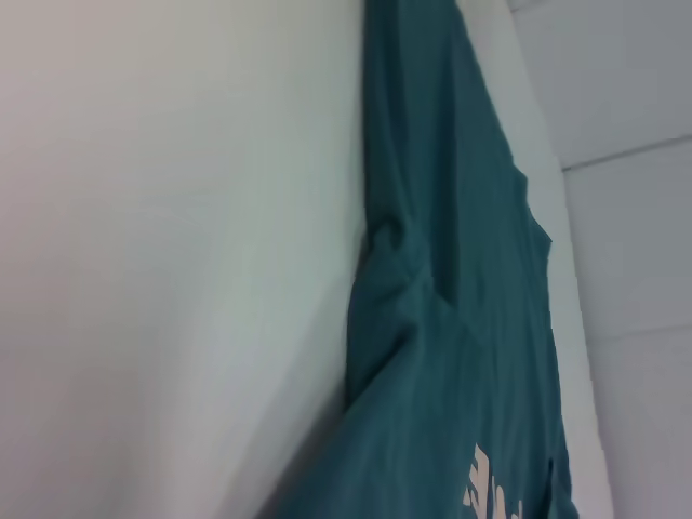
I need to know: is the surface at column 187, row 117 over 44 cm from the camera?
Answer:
No
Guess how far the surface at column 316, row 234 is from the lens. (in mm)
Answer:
About 292 mm
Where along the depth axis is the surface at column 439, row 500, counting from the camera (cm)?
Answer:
About 32.7 cm
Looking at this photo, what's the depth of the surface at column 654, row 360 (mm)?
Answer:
About 1041 mm
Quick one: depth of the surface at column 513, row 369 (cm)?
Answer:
About 57.0 cm
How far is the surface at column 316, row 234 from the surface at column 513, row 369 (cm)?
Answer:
About 33.7 cm
